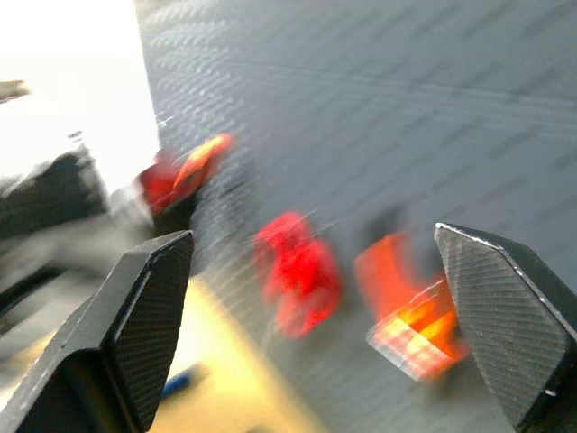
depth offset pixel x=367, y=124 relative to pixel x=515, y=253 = 17.2 centimetres
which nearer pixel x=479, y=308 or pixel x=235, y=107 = pixel x=479, y=308
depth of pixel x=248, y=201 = 41.7 centimetres
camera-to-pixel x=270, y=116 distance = 33.4 centimetres
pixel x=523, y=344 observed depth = 6.9 centimetres
